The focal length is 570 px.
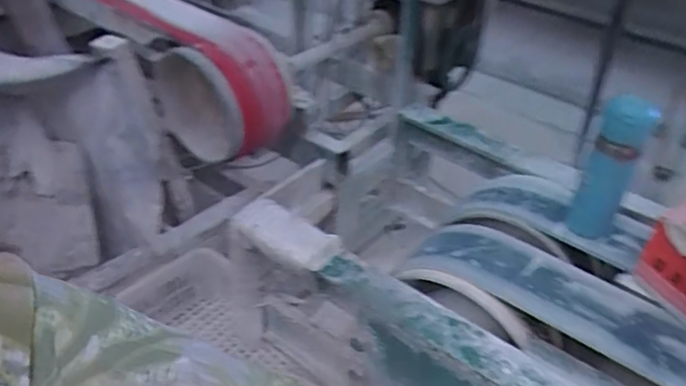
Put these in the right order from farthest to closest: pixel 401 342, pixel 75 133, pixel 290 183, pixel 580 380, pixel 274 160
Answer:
pixel 274 160
pixel 290 183
pixel 75 133
pixel 401 342
pixel 580 380

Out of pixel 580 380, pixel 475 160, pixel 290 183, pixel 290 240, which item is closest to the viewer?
pixel 580 380

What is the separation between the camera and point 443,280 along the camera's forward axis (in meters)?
0.772

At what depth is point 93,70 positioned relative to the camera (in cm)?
123.9

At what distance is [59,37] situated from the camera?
4.705 feet

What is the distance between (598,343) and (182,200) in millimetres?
1125

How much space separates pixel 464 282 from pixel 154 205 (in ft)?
2.989

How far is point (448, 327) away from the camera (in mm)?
713

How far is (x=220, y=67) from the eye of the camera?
4.032ft

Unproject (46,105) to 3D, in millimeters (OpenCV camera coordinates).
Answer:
(-698, -205, 1381)

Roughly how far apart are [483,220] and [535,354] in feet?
0.855

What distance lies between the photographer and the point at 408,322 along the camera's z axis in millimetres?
719

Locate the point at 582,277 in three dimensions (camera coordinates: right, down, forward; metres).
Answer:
(0.322, 0.113, 0.751)

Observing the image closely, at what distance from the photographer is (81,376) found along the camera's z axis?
0.154 m

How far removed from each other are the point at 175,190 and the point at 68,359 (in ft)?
4.732

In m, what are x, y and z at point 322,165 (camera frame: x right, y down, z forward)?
(-0.053, -0.071, 1.515)

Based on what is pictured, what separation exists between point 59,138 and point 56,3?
1.041 feet

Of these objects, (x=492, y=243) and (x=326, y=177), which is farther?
(x=326, y=177)

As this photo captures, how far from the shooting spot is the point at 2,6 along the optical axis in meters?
1.378

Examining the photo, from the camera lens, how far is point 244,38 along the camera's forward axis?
1232 mm

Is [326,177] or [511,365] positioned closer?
[511,365]

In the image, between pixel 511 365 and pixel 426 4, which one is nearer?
pixel 511 365

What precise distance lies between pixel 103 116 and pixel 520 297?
1.015 m
